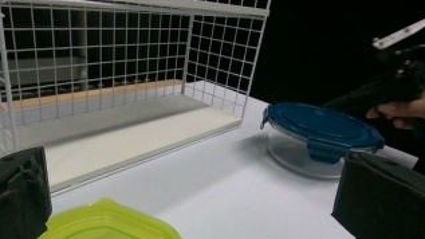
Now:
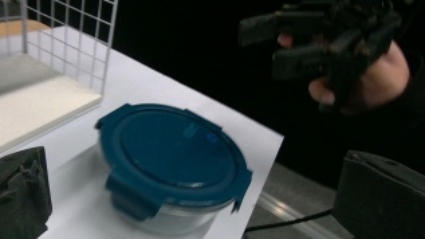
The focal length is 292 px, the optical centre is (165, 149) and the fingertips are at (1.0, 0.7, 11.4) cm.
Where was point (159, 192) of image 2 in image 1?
[314, 135]
